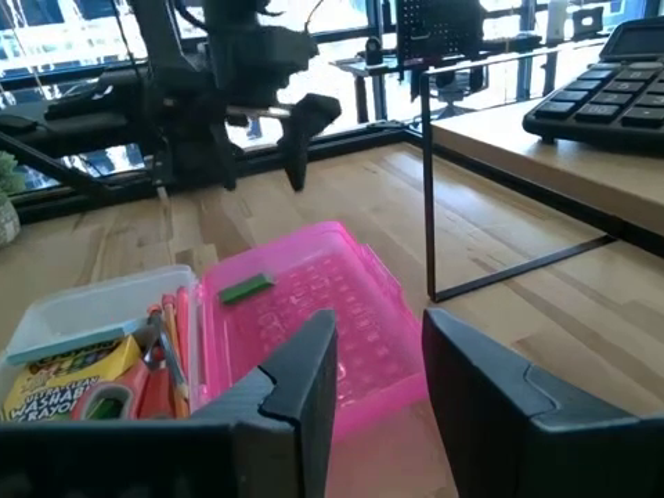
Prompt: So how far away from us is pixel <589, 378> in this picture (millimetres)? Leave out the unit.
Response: 281

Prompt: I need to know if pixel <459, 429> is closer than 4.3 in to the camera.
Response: Yes.

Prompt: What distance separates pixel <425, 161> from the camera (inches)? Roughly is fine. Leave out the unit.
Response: 12

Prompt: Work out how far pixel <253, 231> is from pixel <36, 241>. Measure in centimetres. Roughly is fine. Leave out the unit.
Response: 30

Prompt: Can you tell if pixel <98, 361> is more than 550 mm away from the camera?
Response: No.

